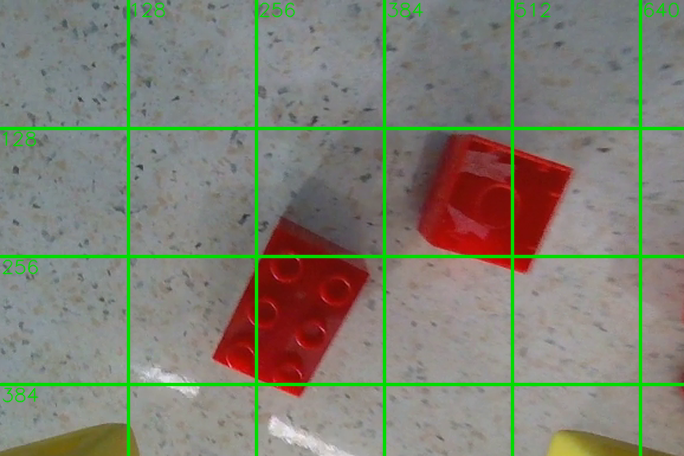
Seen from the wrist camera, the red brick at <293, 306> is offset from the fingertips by 1.4 cm left.
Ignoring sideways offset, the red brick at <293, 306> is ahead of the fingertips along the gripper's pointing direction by 5.3 cm.
